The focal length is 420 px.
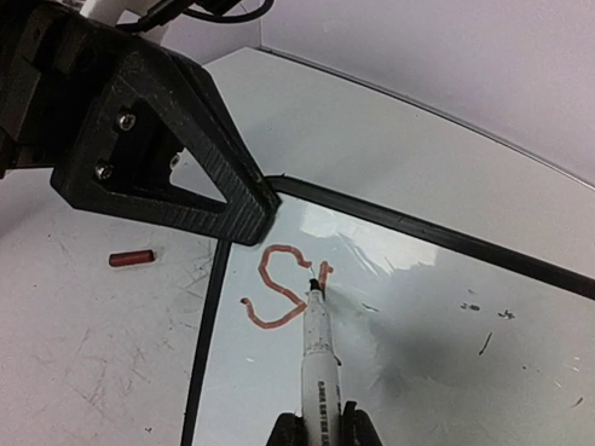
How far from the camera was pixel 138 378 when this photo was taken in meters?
0.284

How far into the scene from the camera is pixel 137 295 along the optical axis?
1.110 feet

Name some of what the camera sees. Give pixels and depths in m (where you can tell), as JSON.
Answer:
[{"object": "small rectangular whiteboard", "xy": [486, 329]}, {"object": "white-barrelled marker pen", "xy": [317, 359], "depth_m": 0.102}, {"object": "small red cylinder", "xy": [132, 258], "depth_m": 0.359}]

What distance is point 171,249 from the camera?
1.228 feet

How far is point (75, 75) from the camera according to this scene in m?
0.120

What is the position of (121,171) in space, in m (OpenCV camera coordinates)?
(-0.066, -0.019, 0.145)

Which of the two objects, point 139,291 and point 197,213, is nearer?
point 197,213

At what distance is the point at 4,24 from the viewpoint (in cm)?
14.2

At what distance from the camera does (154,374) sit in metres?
0.288

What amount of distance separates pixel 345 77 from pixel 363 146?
23.0cm

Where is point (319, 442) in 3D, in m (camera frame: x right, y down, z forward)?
(0.004, 0.047, 0.080)

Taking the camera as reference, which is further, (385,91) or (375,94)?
(385,91)

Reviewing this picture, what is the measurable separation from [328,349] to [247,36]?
738 mm

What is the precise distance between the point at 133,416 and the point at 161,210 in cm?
20.2

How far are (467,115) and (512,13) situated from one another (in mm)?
168

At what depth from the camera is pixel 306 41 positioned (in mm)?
684

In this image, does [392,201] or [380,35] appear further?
[380,35]

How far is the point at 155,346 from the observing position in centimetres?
30.4
